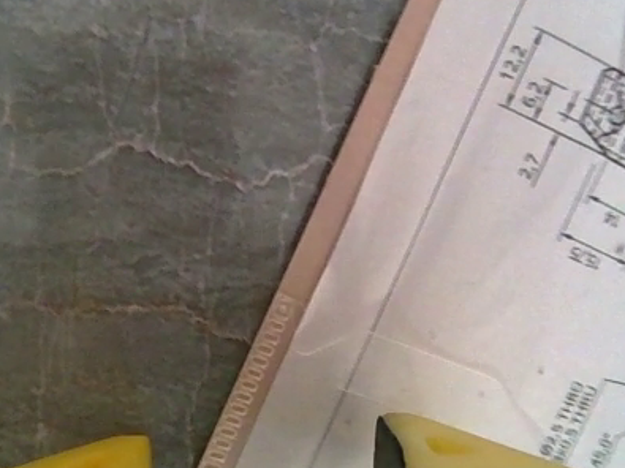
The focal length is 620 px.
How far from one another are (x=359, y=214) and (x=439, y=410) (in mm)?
36

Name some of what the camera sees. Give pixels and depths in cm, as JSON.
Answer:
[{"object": "sheet", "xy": [579, 233], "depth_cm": 10.5}]

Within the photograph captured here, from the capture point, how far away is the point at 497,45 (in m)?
0.10

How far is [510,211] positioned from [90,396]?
0.07m

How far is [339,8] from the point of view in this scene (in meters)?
0.09

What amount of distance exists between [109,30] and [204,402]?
2.18 inches

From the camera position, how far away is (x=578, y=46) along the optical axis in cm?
9.9

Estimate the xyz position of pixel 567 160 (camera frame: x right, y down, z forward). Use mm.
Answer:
(40, -12, 102)

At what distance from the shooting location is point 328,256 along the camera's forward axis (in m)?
0.09

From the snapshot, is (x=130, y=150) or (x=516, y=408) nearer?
(x=130, y=150)

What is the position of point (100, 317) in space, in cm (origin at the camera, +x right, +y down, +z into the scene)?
(-3.0, 1.2, 8.7)

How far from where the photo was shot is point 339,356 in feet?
0.32

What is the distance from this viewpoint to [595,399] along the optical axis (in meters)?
0.11

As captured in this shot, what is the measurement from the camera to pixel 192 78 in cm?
8.4

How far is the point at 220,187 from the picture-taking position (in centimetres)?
8.8

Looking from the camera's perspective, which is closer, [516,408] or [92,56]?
[92,56]

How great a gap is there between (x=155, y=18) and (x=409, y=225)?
4.8 cm
